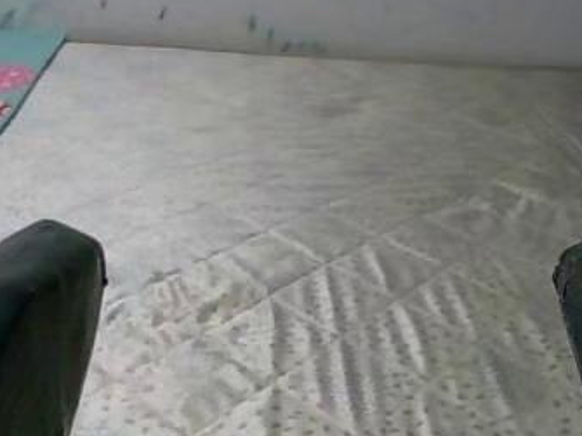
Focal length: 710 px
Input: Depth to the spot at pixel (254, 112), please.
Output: approximately 122.6 centimeters
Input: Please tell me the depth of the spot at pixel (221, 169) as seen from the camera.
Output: approximately 102.0 centimeters
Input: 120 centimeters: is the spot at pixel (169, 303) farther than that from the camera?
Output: no
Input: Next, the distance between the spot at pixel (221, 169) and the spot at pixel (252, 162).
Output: approximately 5.2 centimeters
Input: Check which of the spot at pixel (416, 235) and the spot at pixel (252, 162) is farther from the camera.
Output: the spot at pixel (252, 162)
